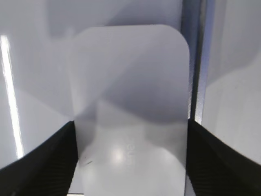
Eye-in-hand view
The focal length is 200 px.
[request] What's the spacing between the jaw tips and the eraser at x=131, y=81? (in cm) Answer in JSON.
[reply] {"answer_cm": 3.5}
